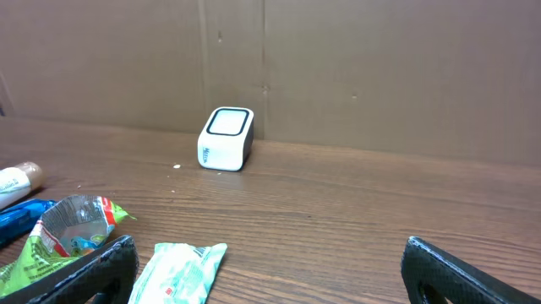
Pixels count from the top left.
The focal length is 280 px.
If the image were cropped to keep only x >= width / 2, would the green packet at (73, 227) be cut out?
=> yes
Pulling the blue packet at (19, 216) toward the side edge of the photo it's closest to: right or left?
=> left
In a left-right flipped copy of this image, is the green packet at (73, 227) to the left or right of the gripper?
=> right
